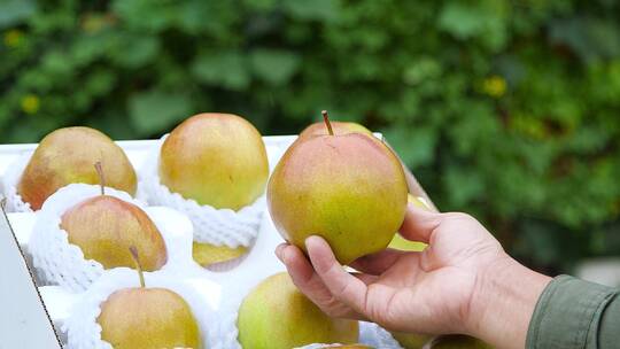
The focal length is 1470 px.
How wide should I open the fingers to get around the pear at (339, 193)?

3.5 in

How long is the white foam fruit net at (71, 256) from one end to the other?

4.5 in

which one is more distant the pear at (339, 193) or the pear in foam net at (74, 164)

the pear in foam net

